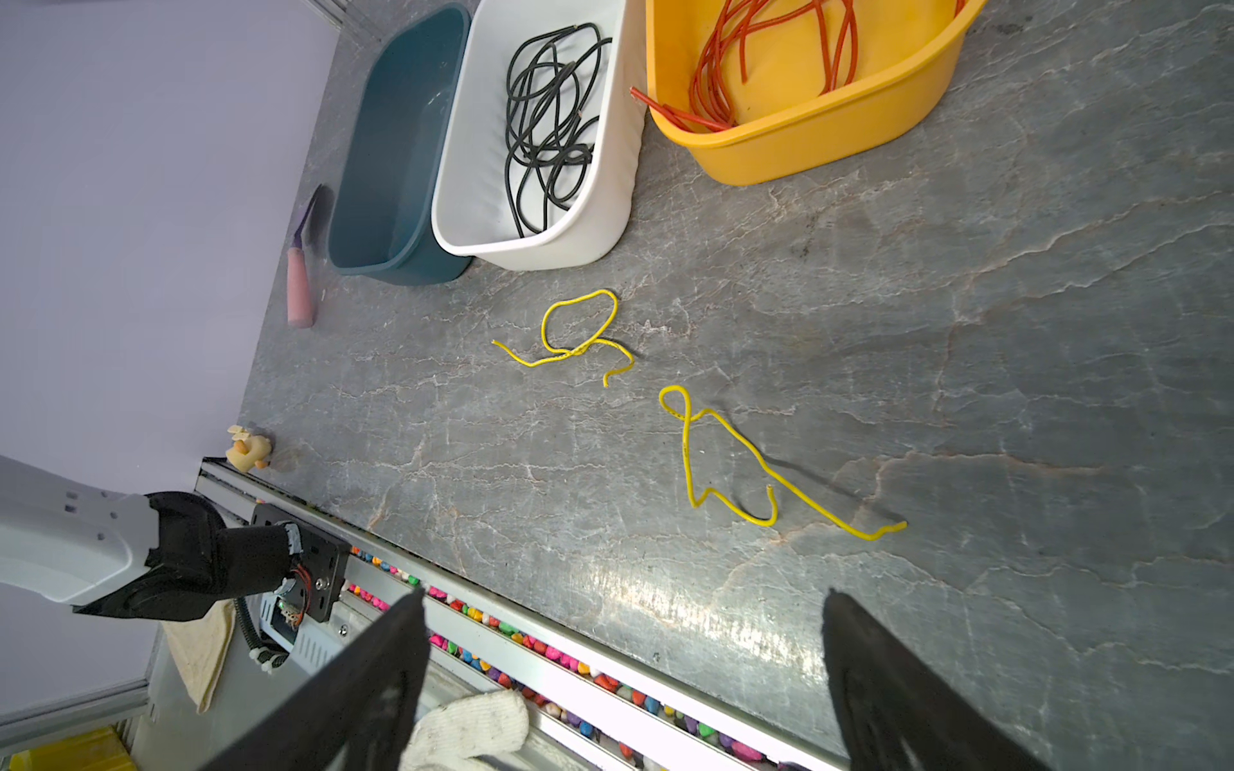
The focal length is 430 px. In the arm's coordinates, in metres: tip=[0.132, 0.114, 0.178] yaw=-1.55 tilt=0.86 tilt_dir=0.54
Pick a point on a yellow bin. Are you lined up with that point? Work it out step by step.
Yellow bin: at (799, 130)
Spot straight below the gripper: (776, 539)
Offset right in the picture ≈ 0.039 m
Offset up in the picture ≈ 0.190 m
Picture right, in the arm's axes = (cos(yaw), sin(yaw)) = (cos(-1.55), sin(-1.55)) = (0.021, -1.000)
Picture up, in the arm's axes = (-sin(yaw), cos(yaw)) = (1.000, 0.021)
Move = offset right × picture right + offset up × picture up = 0.039 × (0.021, -1.000) + 0.190 × (1.000, 0.021) = (0.191, -0.035) m
Goal = tip + move = (0.132, 0.114) + (0.191, -0.035) = (0.323, 0.079) m
Distance to move = √(0.191² + (-0.035)²) = 0.194 m
Lined up (within 0.02 m)? 0.194 ≥ 0.02, so no
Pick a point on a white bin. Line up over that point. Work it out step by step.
White bin: at (473, 220)
Spot straight below the gripper: (776, 539)
Offset right in the picture ≈ -0.223 m
Offset up in the picture ≈ 0.236 m
Picture right, in the arm's axes = (cos(yaw), sin(yaw)) = (cos(-1.55), sin(-1.55)) = (0.021, -1.000)
Picture up, in the arm's axes = (-sin(yaw), cos(yaw)) = (1.000, 0.021)
Move = offset right × picture right + offset up × picture up = -0.223 × (0.021, -1.000) + 0.236 × (1.000, 0.021) = (0.231, 0.228) m
Goal = tip + move = (0.132, 0.114) + (0.231, 0.228) = (0.363, 0.342) m
Distance to move = √(0.231² + 0.228²) = 0.325 m
Lined up to begin with (within 0.02 m)? 0.325 ≥ 0.02, so no
